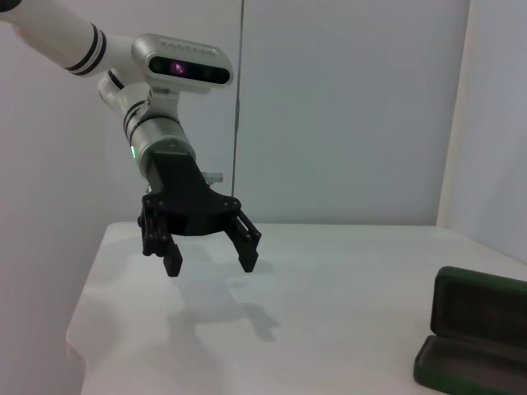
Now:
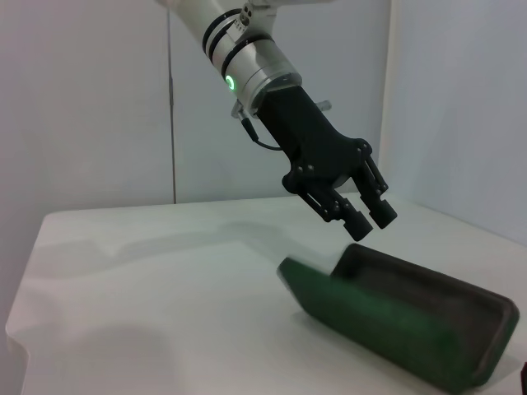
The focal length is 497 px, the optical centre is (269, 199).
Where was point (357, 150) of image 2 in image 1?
moved
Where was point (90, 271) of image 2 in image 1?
[148, 284]
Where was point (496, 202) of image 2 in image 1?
out of view
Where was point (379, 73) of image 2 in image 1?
[446, 106]
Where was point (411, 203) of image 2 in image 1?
[473, 242]
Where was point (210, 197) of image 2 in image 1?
[265, 219]
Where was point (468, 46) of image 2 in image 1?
out of view
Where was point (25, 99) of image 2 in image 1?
[99, 112]
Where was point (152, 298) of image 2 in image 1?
[207, 318]
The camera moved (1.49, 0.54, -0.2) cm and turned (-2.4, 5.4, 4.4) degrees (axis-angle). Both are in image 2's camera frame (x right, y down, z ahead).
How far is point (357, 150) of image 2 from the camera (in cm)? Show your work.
Match in image 1: it moved, so can't triangulate
Depth by eye ~ 42.1 cm
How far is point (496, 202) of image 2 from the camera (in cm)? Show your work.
Match in image 1: out of view, so can't triangulate
Depth by eye ~ 71.9 cm
